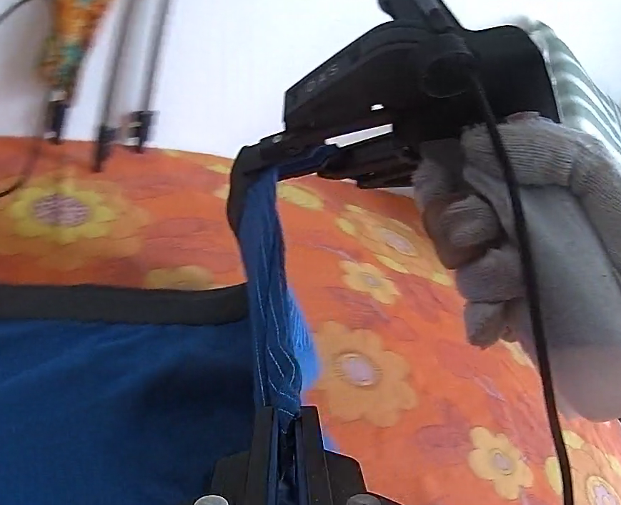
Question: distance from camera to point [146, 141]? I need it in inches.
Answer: 20.5 inches.

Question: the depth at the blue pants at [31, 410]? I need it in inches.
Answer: 6.9 inches.

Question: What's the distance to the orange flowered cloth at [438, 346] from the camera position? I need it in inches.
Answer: 15.8 inches.

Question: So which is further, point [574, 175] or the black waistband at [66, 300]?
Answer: The black waistband at [66, 300].

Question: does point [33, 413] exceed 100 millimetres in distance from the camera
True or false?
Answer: True.

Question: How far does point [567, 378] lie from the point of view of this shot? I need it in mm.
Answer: 141 millimetres.

